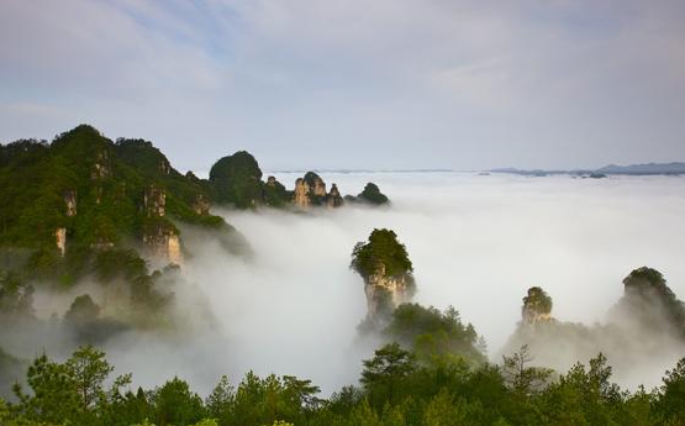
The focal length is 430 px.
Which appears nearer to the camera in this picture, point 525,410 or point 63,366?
point 525,410

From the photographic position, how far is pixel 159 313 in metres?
73.1

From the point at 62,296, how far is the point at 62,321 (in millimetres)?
10031

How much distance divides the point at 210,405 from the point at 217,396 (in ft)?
3.59

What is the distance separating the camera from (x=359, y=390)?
160 ft

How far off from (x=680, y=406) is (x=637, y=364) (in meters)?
66.5

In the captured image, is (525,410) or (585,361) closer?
(525,410)

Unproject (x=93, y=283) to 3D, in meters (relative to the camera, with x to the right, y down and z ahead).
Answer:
(-42.48, 12.03, 73.81)

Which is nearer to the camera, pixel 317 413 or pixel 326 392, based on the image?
pixel 317 413

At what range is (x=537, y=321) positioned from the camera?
247 feet

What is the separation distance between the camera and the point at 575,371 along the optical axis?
26899 mm

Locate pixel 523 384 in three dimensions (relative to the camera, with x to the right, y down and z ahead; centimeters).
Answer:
(1583, 1493, 3690)

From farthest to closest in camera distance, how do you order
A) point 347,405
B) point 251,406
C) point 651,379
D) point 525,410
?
point 651,379
point 347,405
point 251,406
point 525,410

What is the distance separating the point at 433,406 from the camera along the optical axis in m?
23.2

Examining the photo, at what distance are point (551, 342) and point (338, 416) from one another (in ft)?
188

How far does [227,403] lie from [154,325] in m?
43.1

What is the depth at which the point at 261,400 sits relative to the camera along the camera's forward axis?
116 feet

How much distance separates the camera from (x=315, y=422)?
28.8 m

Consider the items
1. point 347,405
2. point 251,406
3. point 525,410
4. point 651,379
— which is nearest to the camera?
point 525,410

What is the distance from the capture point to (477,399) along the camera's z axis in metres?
32.4

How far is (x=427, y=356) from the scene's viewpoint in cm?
6091

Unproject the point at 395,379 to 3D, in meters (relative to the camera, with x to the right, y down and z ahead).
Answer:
(5.36, 16.65, 42.63)

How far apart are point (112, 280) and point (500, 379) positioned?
2499 inches
